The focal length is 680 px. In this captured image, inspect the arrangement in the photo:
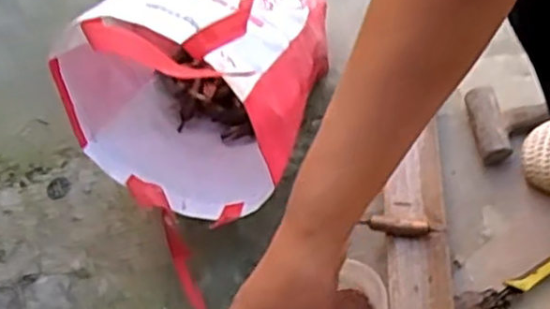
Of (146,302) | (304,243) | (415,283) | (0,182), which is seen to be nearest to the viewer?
(304,243)

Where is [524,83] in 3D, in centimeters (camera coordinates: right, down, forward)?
(33.6, -9.6, 89.5)

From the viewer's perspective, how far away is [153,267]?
33.68 inches

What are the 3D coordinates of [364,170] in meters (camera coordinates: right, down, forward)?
(0.054, 0.010, 0.408)

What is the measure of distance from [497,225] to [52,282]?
21.58 inches

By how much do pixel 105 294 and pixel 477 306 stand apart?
447mm

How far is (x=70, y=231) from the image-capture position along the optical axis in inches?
35.13

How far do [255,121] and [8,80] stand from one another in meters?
0.493

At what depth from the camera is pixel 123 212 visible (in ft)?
2.912

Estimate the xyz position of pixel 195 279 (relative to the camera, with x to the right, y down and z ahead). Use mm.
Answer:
(-94, 150, 824)

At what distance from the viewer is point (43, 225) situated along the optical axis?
91.0 cm

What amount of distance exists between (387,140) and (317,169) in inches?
1.81

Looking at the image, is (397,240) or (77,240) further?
(77,240)

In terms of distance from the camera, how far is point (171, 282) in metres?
0.848

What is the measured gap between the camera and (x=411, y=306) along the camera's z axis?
0.743m

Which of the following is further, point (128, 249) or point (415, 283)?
point (128, 249)

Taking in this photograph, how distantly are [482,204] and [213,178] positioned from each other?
12.88 inches

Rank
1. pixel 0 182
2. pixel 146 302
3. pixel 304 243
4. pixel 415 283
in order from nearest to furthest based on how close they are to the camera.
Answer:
pixel 304 243 → pixel 415 283 → pixel 146 302 → pixel 0 182

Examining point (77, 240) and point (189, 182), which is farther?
point (77, 240)

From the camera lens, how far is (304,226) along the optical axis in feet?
1.325

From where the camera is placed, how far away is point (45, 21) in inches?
42.09

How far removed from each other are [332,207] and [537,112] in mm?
525

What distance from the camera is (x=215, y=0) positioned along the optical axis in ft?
2.527
